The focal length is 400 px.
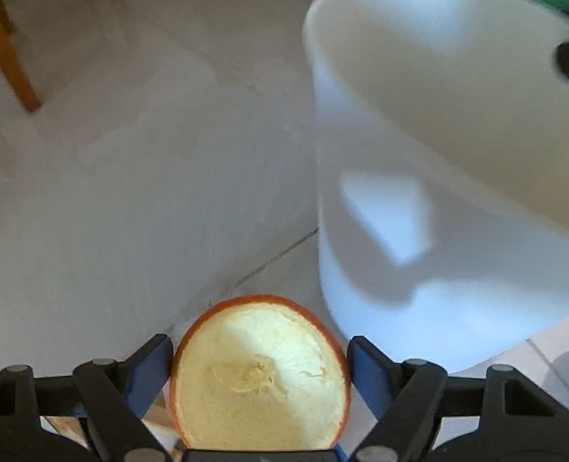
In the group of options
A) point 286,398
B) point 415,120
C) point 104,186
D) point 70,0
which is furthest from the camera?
point 70,0

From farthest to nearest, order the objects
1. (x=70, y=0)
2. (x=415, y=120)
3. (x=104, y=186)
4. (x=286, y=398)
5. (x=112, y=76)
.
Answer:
(x=70, y=0) → (x=112, y=76) → (x=104, y=186) → (x=415, y=120) → (x=286, y=398)

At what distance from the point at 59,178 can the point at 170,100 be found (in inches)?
8.67

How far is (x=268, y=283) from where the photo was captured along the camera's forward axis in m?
0.41

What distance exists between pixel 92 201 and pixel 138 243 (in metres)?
0.11

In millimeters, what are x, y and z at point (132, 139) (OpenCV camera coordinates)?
(-230, -142, 563)

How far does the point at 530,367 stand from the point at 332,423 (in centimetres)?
36.8

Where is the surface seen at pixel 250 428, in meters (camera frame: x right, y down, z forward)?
(-0.010, 0.064, 0.118)

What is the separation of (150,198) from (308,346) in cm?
42.1

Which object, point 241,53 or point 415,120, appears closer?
point 415,120

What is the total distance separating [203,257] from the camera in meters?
0.44

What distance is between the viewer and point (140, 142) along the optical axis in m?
0.56

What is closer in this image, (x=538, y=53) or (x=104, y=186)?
(x=538, y=53)

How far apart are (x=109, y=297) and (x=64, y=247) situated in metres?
0.11

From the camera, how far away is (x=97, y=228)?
1.549 ft

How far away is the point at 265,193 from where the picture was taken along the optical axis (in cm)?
48.5

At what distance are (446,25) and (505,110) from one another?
0.270ft

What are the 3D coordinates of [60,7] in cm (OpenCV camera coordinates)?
(-67.9, -70.5, 94.0)

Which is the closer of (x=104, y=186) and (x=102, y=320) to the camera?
(x=102, y=320)

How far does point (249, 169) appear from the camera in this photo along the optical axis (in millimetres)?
512

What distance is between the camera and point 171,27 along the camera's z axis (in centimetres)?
76.5

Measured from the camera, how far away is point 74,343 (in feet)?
1.24

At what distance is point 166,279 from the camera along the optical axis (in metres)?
0.42
